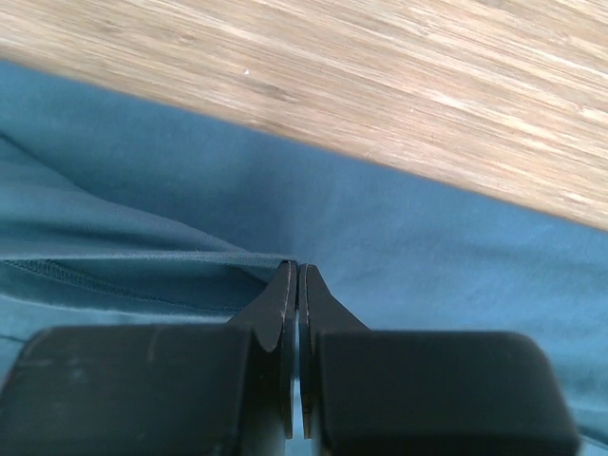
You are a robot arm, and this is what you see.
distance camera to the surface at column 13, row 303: 18.5 centimetres
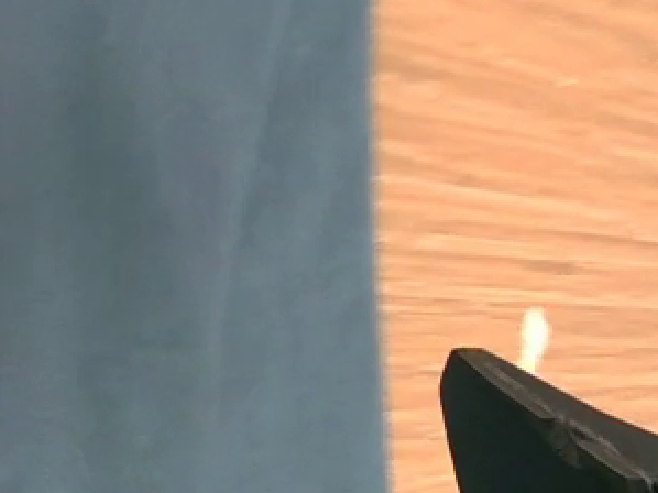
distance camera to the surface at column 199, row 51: 24.0 centimetres
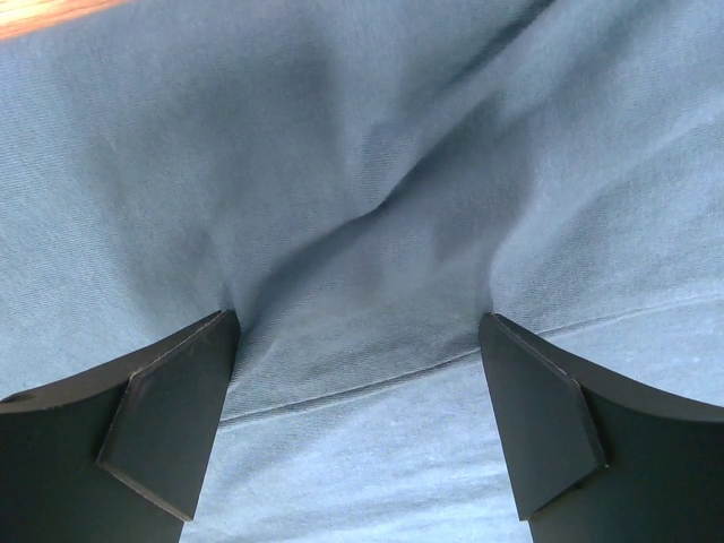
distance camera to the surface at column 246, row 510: 20.0 centimetres
